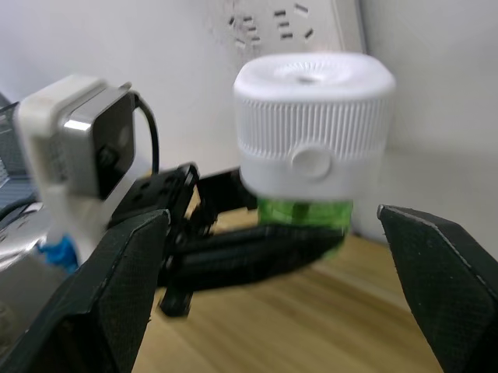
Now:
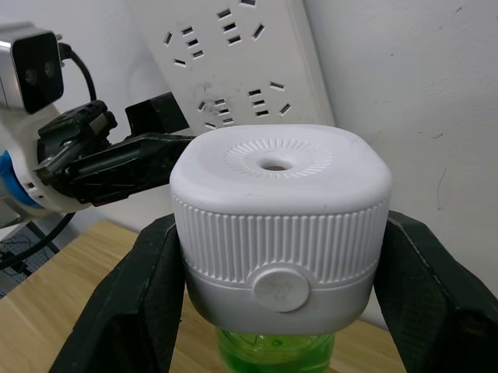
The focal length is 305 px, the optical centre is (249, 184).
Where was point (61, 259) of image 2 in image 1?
hidden
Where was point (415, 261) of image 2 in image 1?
on the gripper
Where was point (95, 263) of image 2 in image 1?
hidden
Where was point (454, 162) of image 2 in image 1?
out of view
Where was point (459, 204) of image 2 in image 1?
out of view
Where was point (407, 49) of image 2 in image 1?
out of view
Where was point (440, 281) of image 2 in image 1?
on the gripper
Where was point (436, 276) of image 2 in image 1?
on the gripper
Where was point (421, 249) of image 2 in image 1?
on the gripper
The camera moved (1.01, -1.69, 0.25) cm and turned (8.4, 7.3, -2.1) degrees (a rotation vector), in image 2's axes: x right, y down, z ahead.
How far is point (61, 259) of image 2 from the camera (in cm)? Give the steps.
In image 1: hidden, so can't triangulate
Depth by eye ≈ 55.5 cm
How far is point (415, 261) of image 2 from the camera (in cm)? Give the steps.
In image 1: it moves with the camera, so can't triangulate
Depth by eye ≈ 6.9 cm
